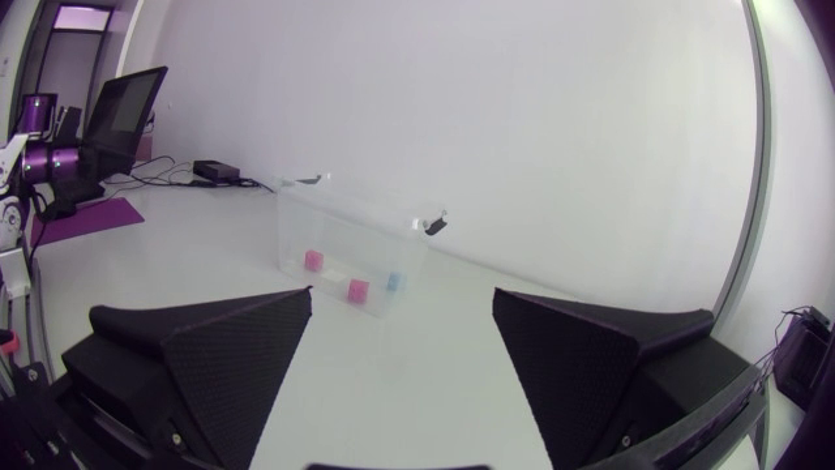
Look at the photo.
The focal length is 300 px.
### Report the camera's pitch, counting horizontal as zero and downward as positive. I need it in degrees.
17°

